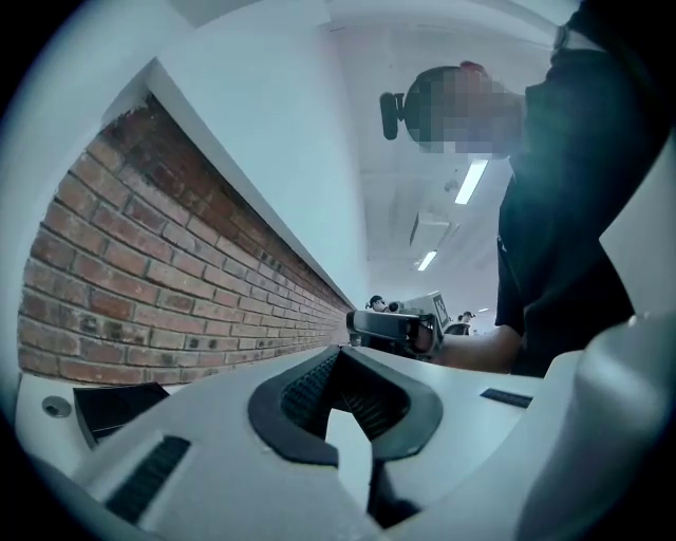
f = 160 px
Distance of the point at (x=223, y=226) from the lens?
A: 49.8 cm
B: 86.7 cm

A

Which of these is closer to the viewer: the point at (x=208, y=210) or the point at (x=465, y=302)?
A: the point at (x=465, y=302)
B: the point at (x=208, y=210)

B

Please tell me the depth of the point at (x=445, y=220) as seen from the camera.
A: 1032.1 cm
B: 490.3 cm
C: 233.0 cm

C

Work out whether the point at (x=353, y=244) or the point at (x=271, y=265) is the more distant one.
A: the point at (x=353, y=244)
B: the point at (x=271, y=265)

A

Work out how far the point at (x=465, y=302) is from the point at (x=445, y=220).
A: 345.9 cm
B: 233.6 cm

A

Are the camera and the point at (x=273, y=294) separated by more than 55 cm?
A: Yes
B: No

A

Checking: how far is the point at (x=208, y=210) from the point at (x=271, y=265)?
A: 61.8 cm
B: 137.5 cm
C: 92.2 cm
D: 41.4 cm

D

